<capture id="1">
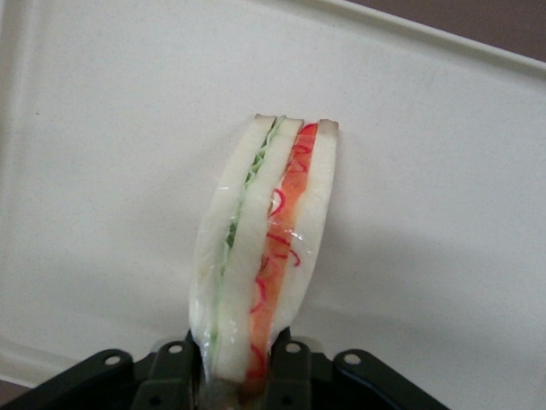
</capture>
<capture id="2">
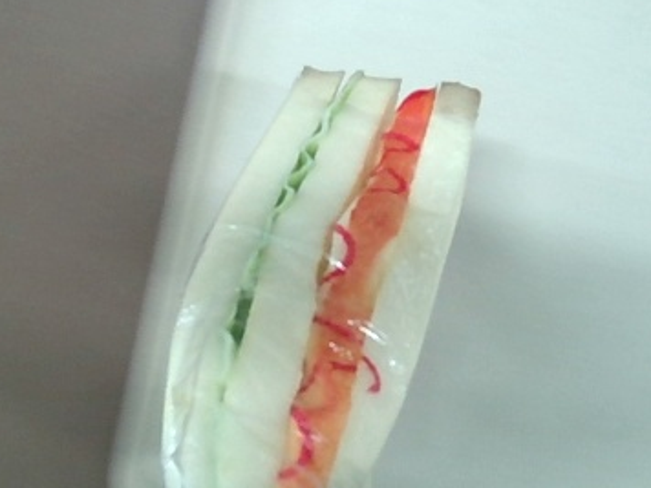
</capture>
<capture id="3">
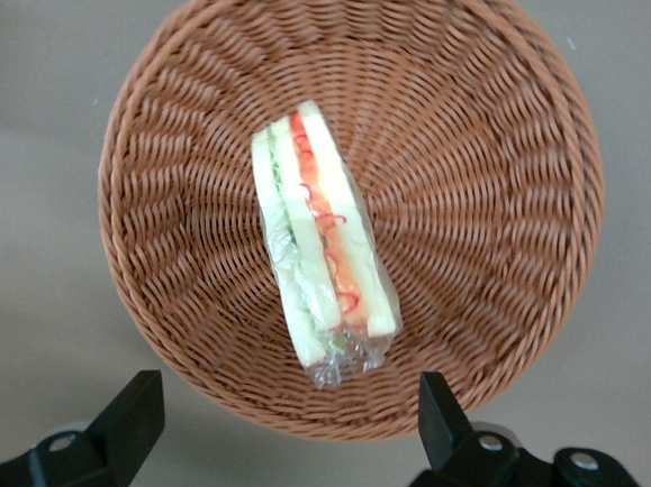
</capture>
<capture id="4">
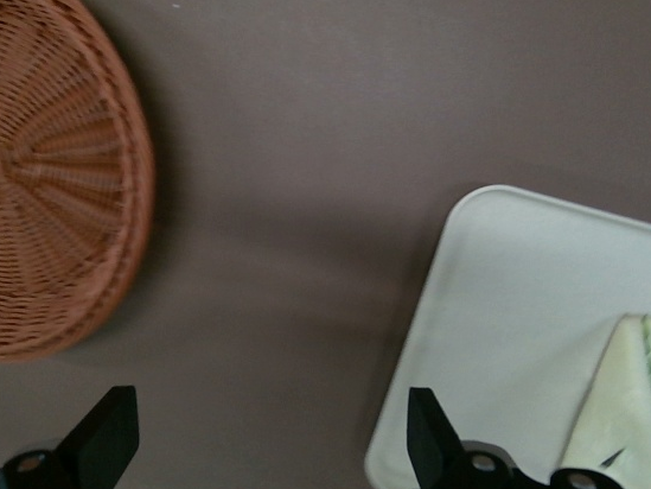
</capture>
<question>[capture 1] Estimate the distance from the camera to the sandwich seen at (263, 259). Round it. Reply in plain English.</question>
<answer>From the lens, the sandwich seen at (263, 259) is about 13 cm away.</answer>
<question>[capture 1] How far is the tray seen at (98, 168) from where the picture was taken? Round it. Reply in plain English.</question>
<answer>The estimated depth of the tray seen at (98, 168) from the camera is 20 cm.</answer>
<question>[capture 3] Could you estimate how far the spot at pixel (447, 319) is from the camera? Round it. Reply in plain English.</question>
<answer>The camera is separated from the spot at pixel (447, 319) by 31 cm.</answer>
